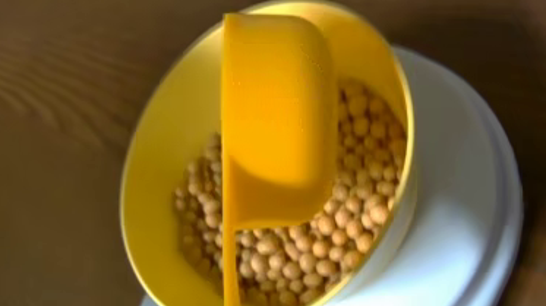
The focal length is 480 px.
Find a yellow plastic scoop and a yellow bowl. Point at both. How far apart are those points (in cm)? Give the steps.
Yellow plastic scoop: pixel (277, 84), depth ≈ 11.9 cm
Yellow bowl: pixel (179, 120), depth ≈ 20.4 cm
Difference across the image ≈ 3.3 cm
Depth difference = 20.4 - 11.9 = 8.5 cm
Distance = √(difference across the image² + depth difference²) = √(3.3² + 8.5²) = 9.1 cm
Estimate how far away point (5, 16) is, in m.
0.535
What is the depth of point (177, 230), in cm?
20.1
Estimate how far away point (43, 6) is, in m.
0.482
